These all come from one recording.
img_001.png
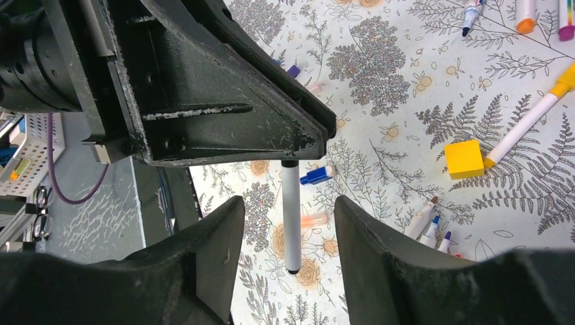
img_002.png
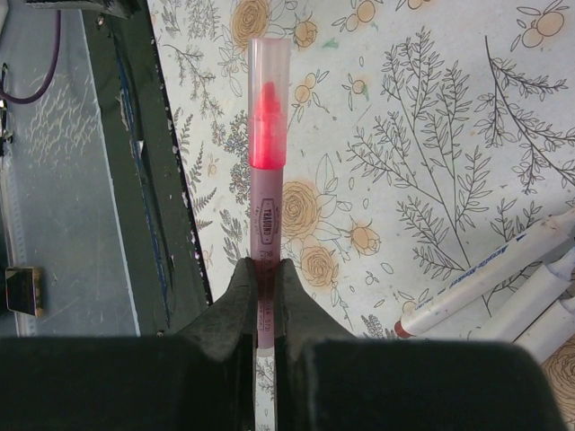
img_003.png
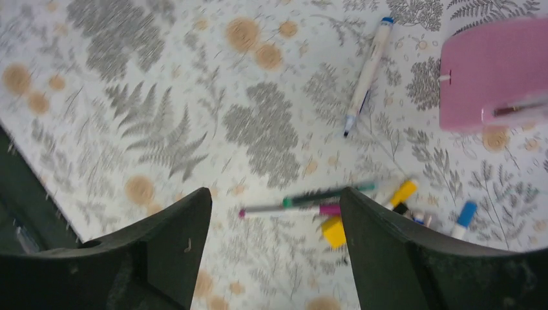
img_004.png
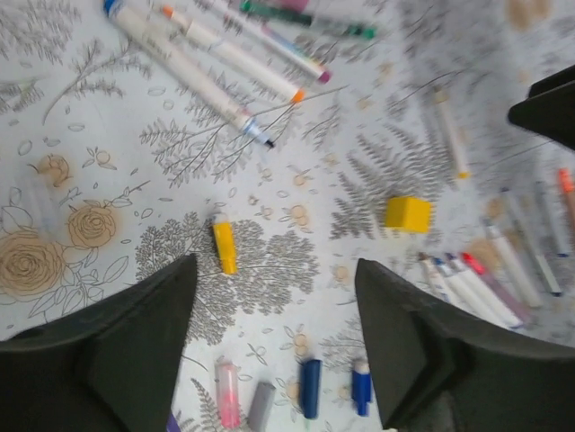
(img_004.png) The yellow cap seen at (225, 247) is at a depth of 26 centimeters.
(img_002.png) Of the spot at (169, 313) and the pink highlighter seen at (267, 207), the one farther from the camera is the spot at (169, 313).
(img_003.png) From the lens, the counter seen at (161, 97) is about 35 centimeters away.
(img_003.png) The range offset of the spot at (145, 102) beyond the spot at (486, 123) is 9 centimeters.
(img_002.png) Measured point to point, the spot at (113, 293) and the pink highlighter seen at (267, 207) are 37 centimeters apart.
